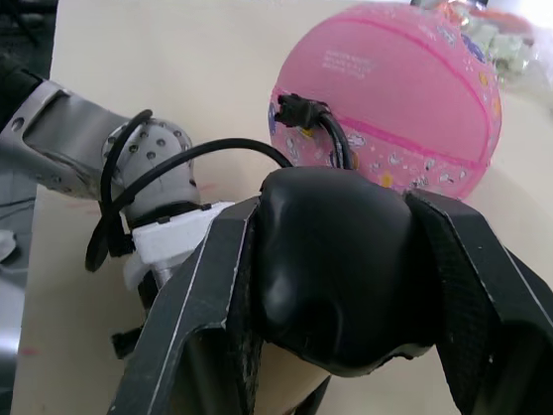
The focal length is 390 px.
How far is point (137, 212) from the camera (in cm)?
23.6
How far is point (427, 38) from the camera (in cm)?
25.0
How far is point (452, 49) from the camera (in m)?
0.253
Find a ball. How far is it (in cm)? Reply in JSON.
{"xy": [409, 87], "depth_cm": 23.8}
